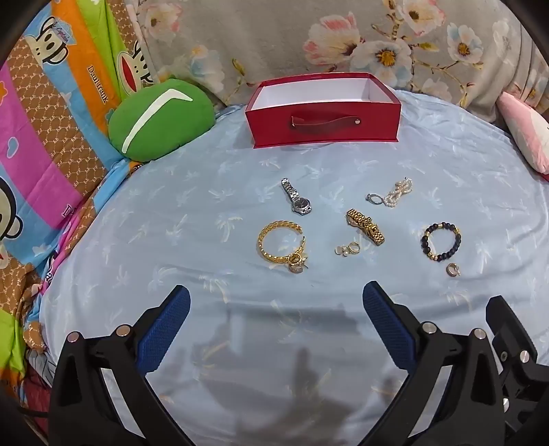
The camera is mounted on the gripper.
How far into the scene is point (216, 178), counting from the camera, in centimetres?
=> 38.8
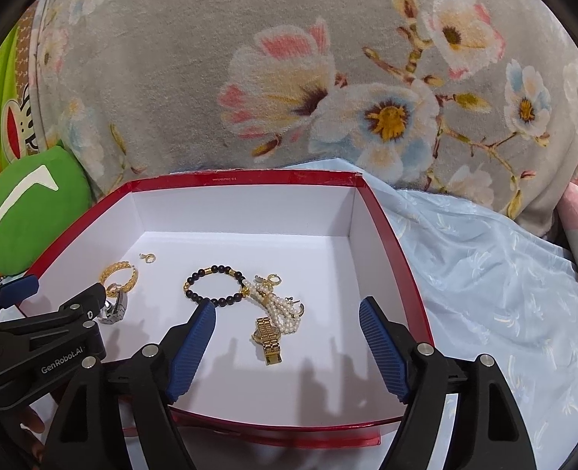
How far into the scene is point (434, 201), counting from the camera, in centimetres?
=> 34.9
